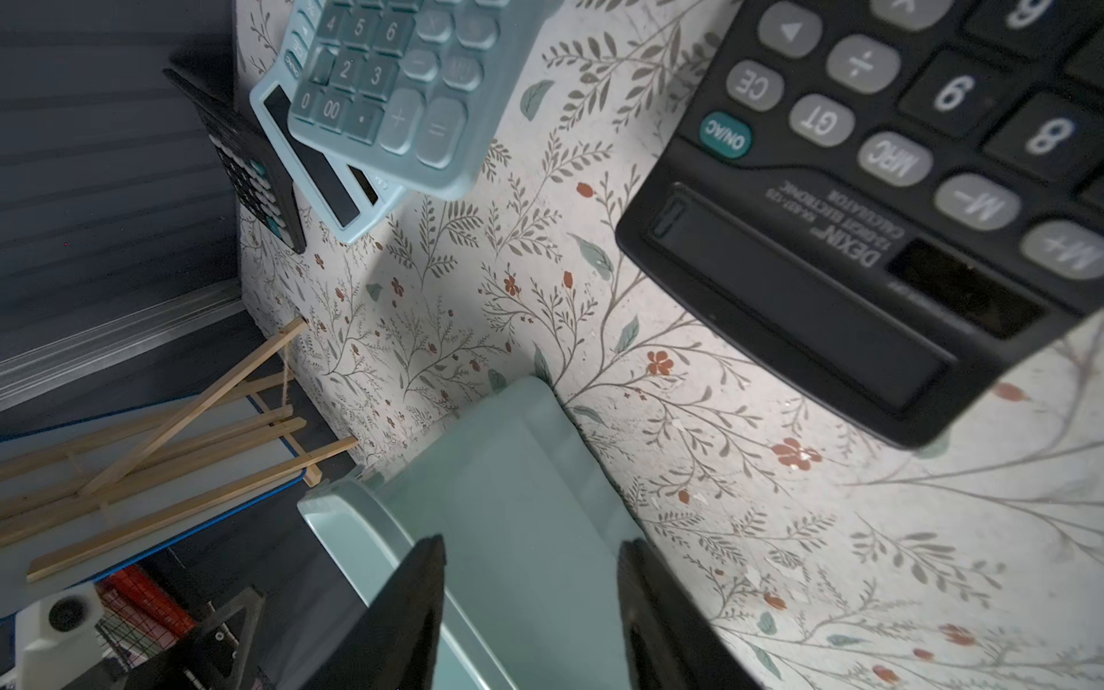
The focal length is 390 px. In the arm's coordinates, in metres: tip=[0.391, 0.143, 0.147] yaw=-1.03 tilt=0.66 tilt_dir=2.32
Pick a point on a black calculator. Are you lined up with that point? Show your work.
Black calculator: pixel (866, 240)
Spot straight below the gripper: (713, 315)
Gap right in the image ≈ 0.040 m
Gap up in the image ≈ 0.052 m
Image right, in the arm's axes = (cos(yaw), sin(yaw)) = (cos(-1.03), sin(-1.03)) = (0.515, -0.857)
Image up, in the arm's axes = (-sin(yaw), cos(yaw)) = (0.857, 0.515)
Move = gap right × image right + gap up × image up = 0.040 × (0.515, -0.857) + 0.052 × (0.857, 0.515) = (0.065, -0.007) m
New position = tip + move = (0.391, 0.143) + (0.065, -0.007) = (0.456, 0.136) m
Distance to move = √(0.065² + (-0.007)²) = 0.065 m
Lined up (within 0.02 m)? 0.065 ≥ 0.02, so no
